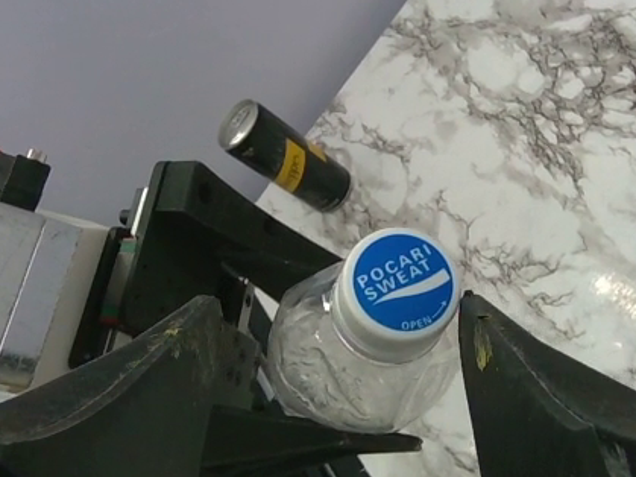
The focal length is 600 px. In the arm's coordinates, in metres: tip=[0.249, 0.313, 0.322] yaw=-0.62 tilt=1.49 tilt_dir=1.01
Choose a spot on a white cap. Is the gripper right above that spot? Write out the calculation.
White cap: at (396, 287)
Spot straight below the gripper: (337, 309)
Error right in the picture ≈ 0.015 m
Error up in the picture ≈ 0.002 m
Picture right, in the arm's axes = (cos(yaw), sin(yaw)) = (cos(-0.62), sin(-0.62)) = (0.814, -0.581)
Picture up, in the arm's axes = (-sin(yaw), cos(yaw)) = (0.581, 0.814)
Move = error right · picture right + error up · picture up = 0.015 · (0.814, -0.581) + 0.002 · (0.581, 0.814) = (0.013, -0.007) m
New position = tip + move = (0.249, 0.313) + (0.013, -0.007) = (0.262, 0.306) m
Length of the move = √(0.013² + (-0.007)²) = 0.015 m
Lined up (within 0.02 m)? 0.015 < 0.02, so yes
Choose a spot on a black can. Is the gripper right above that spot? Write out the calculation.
Black can: at (255, 135)
Spot straight below the gripper: (337, 309)
Error right in the picture ≈ -0.238 m
Error up in the picture ≈ 0.316 m
Picture right, in the arm's axes = (cos(yaw), sin(yaw)) = (cos(-0.62), sin(-0.62)) = (0.814, -0.581)
Picture up, in the arm's axes = (-sin(yaw), cos(yaw)) = (0.581, 0.814)
Move = error right · picture right + error up · picture up = -0.238 · (0.814, -0.581) + 0.316 · (0.581, 0.814) = (-0.010, 0.396) m
New position = tip + move = (0.249, 0.313) + (-0.010, 0.396) = (0.239, 0.709) m
Length of the move = √((-0.010)² + 0.396²) = 0.396 m
Lined up (within 0.02 m)? 0.396 ≥ 0.02, so no
